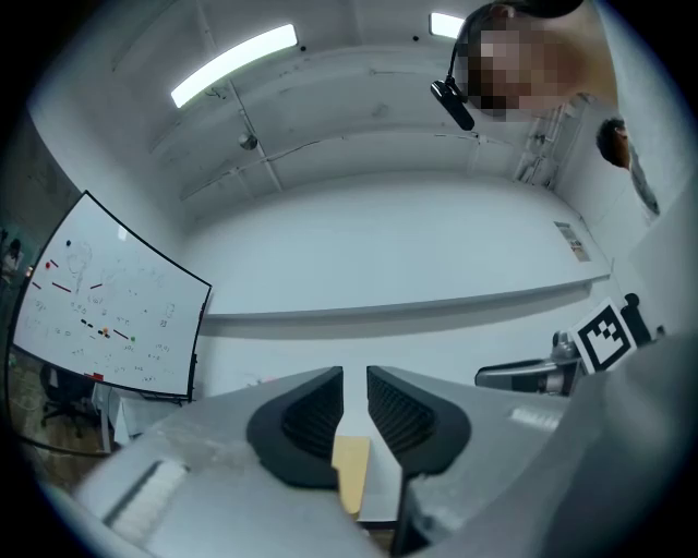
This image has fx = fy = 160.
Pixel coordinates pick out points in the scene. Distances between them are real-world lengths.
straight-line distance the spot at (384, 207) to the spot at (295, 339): 125 cm
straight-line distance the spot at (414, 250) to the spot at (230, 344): 156 cm
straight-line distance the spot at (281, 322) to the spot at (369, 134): 185 cm
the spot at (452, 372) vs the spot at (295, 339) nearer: the spot at (452, 372)
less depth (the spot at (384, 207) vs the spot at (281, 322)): the spot at (281, 322)
